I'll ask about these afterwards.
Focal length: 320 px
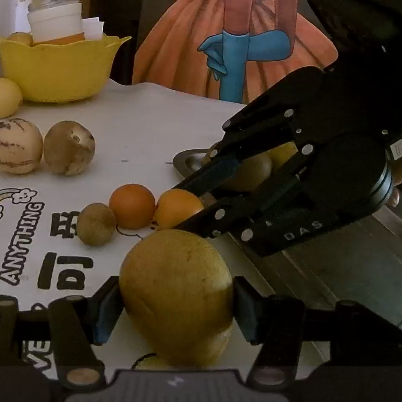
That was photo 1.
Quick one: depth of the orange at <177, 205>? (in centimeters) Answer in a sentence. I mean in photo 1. The estimated depth of the orange at <177, 205> from the camera is 21.2 cm.
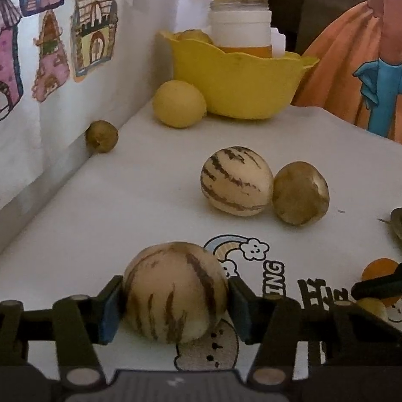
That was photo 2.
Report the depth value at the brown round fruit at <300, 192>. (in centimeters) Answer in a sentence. The camera sees the brown round fruit at <300, 192> at a depth of 21.7 cm.
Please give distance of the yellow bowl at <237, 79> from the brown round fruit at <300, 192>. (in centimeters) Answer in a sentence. The Euclidean distance from the yellow bowl at <237, 79> to the brown round fruit at <300, 192> measures 19.0 cm.
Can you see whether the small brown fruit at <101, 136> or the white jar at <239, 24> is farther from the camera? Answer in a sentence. Looking at the small brown fruit at <101, 136> and the white jar at <239, 24>, the one further back is the white jar.
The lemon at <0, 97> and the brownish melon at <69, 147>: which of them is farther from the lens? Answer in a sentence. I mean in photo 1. Of the lemon at <0, 97> and the brownish melon at <69, 147>, the more distant from the viewpoint is the lemon.
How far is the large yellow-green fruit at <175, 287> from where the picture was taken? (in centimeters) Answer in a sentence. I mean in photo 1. Along the camera's viewing axis, the large yellow-green fruit at <175, 287> is 12.9 cm out.
